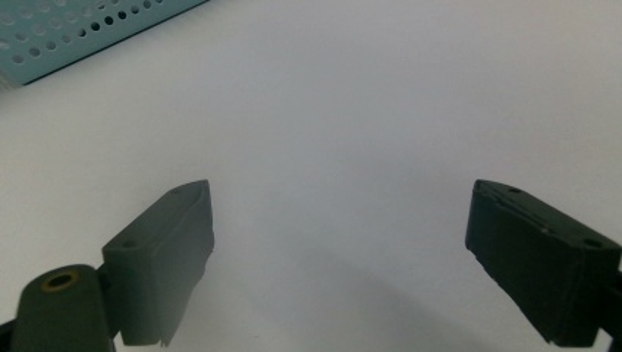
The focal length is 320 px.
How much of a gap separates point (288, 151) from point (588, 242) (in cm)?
15.8

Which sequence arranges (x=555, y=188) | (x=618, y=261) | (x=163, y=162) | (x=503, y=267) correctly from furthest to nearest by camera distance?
1. (x=163, y=162)
2. (x=555, y=188)
3. (x=503, y=267)
4. (x=618, y=261)

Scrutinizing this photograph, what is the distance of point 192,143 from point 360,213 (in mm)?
128

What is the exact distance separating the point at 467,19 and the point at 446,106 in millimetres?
127

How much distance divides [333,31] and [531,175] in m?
0.213

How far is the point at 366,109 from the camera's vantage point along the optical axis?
0.221 m

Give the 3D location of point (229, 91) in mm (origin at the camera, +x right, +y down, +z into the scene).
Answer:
(-65, -68, 257)

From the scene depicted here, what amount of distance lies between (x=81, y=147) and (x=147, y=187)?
0.265 ft

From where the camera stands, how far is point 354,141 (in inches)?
7.95

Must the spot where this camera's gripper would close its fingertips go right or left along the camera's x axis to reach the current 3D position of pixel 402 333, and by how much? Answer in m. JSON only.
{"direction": "right", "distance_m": 0.028}

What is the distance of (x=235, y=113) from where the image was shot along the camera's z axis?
237 millimetres

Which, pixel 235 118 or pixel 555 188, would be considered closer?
pixel 555 188

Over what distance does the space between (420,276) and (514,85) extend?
0.160 metres

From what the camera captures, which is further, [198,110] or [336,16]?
[336,16]

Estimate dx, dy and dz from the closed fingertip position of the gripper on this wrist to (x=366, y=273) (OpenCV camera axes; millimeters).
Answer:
(17, 38, 34)

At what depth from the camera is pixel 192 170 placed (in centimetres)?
20.3

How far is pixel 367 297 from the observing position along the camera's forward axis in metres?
0.139

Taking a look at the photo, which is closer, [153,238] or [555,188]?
[153,238]

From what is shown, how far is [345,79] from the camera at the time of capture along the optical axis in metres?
0.247

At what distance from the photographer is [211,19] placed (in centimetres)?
35.8

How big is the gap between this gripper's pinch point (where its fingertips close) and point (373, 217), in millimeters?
59

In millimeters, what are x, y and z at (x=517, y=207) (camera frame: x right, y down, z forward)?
(52, 8, 79)

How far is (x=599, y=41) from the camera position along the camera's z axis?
0.237 meters

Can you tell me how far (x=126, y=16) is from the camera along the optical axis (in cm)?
33.9

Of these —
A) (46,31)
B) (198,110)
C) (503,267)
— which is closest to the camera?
(503,267)

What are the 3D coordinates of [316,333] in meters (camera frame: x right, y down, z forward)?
(0.002, 0.066, 0.132)

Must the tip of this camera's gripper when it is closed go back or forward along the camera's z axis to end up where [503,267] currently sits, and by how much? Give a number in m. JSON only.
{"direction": "back", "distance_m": 0.029}
